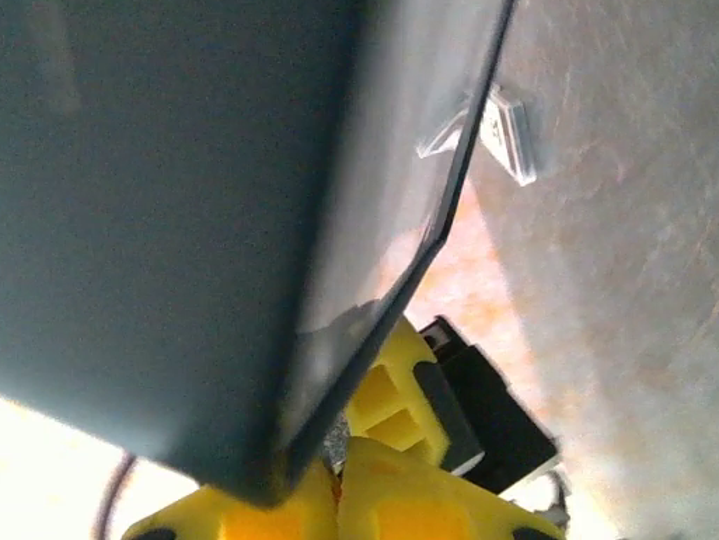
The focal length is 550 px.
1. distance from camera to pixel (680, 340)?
The camera is 23.6 cm from pixel (680, 340).
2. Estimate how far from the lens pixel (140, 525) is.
Its depth is about 6.5 cm.
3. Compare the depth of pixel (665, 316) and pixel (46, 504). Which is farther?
It would be pixel (46, 504).
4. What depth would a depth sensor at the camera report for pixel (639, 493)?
37.8 cm.
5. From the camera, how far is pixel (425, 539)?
Pixel (425, 539) sits about 7.4 cm away.
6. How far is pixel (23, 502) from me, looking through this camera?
That's 78.5 cm.
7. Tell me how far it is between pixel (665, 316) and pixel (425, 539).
The distance is about 21.1 cm.
